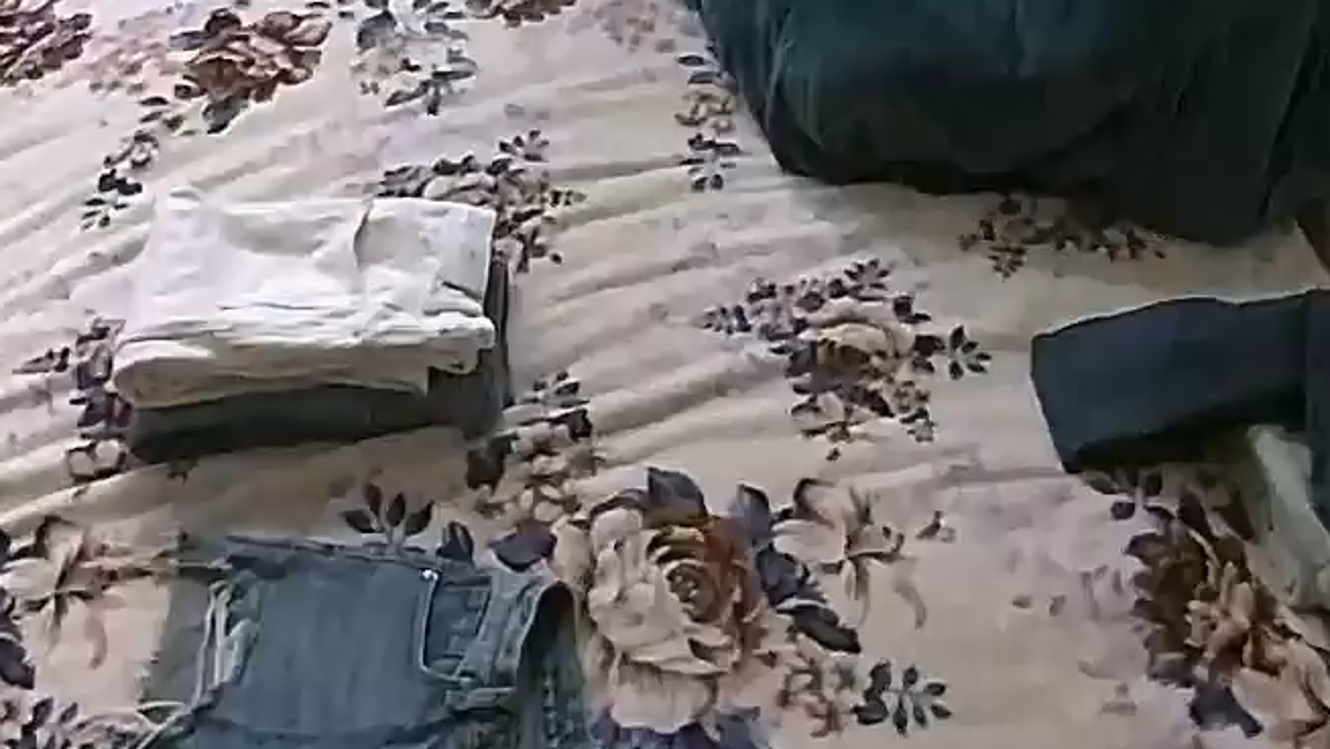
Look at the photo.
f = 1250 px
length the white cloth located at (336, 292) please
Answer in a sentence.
It's 0.287 m long.
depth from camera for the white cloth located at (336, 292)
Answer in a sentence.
The white cloth located at (336, 292) sits about 0.976 m away.
